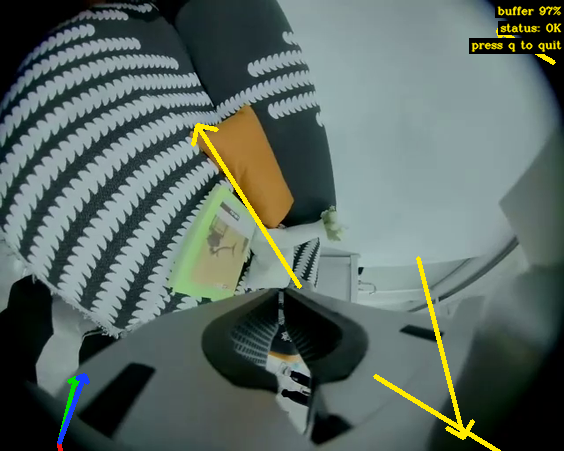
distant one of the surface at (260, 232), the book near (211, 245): the surface at (260, 232)
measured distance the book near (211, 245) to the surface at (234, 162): 0.194 m
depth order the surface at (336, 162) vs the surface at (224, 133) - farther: the surface at (336, 162)
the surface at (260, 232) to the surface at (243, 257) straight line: 0.104 m
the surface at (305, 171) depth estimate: 0.447 m
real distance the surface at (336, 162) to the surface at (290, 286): 0.517 m
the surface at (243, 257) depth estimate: 0.344 m
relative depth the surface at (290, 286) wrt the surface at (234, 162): 0.212 m
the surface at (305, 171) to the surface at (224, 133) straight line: 0.293 m
